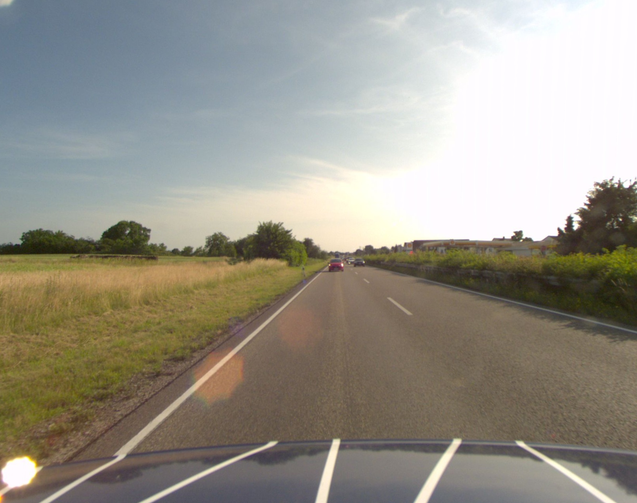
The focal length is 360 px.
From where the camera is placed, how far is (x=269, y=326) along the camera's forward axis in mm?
8940

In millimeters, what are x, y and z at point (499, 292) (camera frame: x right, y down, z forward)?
(6692, 1539, 12759)

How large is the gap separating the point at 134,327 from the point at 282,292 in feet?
27.3

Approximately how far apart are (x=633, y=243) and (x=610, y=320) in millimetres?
32287

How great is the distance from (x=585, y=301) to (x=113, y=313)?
13054 millimetres

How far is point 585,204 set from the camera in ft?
112

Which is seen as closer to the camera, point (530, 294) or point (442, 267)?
point (530, 294)

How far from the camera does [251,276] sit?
90.5 ft

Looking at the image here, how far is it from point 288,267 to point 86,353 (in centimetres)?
4050

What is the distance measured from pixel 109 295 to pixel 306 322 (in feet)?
28.4

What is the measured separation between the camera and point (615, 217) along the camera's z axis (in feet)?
103

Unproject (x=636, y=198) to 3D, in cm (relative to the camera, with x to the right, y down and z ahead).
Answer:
(2951, -489, 3167)

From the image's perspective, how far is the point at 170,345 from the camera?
7.42m

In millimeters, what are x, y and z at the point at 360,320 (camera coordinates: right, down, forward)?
(1124, 1825, 9269)

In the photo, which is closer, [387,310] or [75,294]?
[387,310]

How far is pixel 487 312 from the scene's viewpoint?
9.75 meters

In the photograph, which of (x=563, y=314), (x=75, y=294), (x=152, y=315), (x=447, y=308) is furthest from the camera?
(x=75, y=294)

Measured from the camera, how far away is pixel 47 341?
312 inches

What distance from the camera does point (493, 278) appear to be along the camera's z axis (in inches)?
586

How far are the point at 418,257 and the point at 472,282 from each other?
46.5 feet

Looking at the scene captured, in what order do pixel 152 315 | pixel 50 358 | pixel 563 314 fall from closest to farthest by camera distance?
pixel 50 358
pixel 563 314
pixel 152 315

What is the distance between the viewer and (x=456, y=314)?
9.64 metres

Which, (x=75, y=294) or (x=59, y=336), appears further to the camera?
(x=75, y=294)
